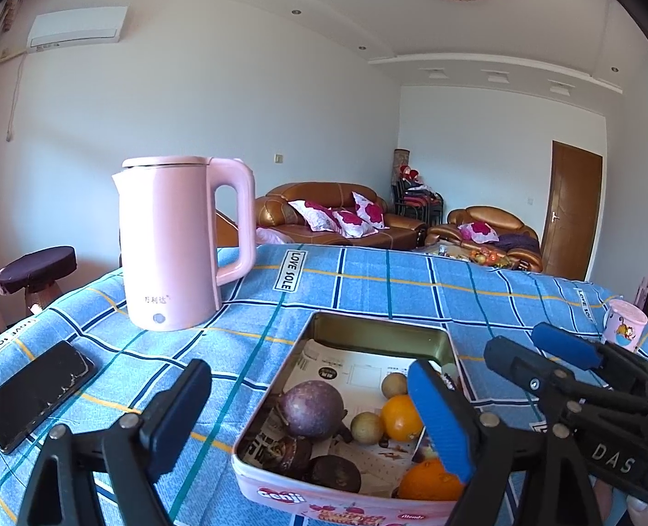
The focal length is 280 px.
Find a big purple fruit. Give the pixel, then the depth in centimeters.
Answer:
(312, 409), 16.8 centimeters

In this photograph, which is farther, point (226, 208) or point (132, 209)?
point (226, 208)

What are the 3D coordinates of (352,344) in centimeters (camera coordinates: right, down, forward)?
(3.3, 9.2, 30.9)

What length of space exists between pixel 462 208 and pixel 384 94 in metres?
2.16

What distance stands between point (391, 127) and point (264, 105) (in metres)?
2.47

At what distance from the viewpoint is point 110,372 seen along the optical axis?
21.4 cm

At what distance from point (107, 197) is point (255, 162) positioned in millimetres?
1428

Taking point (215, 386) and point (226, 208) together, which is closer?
point (215, 386)

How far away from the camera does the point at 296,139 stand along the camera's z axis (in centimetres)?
283.8

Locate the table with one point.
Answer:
(477, 304)

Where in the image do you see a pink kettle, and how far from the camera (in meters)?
(170, 244), 0.296 meters

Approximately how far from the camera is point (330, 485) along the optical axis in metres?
0.13

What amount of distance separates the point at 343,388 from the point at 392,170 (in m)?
4.59

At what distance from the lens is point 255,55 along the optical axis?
2163 millimetres

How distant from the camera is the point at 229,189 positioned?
2.41 m

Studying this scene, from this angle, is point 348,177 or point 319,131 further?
point 348,177

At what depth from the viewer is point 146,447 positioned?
57 mm

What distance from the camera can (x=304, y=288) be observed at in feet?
1.38

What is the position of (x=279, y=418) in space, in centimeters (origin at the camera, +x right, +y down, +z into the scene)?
(-3.2, 11.4, 18.3)

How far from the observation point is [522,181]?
3237 mm
